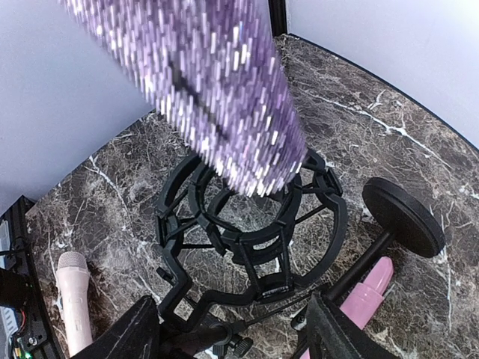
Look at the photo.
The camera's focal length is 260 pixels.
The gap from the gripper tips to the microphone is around 28 cm.
